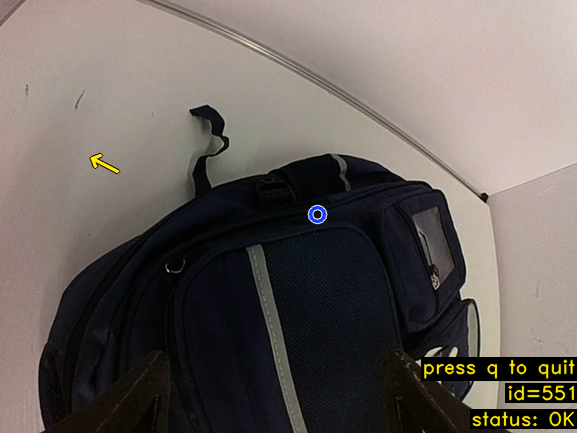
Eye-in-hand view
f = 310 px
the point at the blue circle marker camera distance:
227 mm
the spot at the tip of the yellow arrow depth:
251 mm
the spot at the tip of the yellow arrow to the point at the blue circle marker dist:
214 mm
